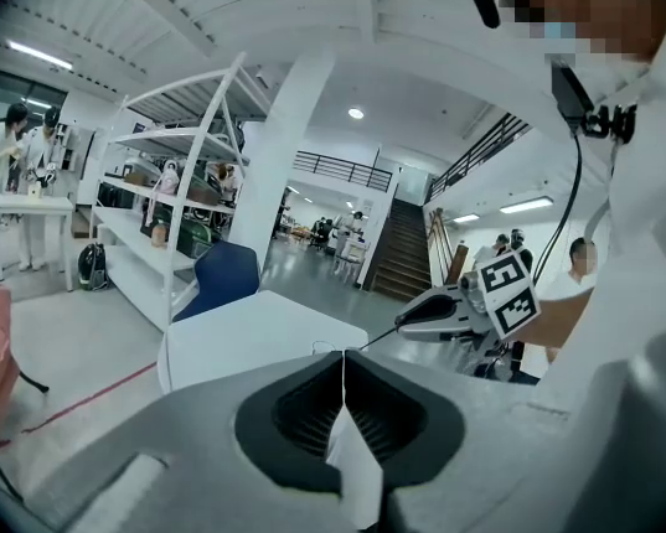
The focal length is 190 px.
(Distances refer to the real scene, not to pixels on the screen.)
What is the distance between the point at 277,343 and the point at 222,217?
1.389 meters

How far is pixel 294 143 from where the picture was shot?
1318 millimetres

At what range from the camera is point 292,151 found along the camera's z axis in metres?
1.337

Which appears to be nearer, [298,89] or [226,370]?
[226,370]

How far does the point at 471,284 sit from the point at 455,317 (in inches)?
2.00

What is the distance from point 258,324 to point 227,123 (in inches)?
48.46

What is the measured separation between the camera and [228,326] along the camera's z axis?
66.9 cm

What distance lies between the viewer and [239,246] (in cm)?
127.7

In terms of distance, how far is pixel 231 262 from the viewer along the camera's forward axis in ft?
3.924

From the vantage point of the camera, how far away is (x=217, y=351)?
1.749 ft

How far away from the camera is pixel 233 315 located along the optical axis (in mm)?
748

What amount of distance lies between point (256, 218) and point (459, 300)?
1402mm

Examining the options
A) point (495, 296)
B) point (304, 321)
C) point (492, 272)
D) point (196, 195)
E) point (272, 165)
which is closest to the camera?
point (495, 296)

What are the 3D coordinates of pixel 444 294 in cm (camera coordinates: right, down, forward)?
(17.0, 4.4, 25.7)

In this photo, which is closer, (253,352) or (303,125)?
(253,352)

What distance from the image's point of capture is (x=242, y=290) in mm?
1190

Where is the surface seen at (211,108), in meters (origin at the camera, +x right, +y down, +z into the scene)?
(-0.717, -0.895, 0.778)
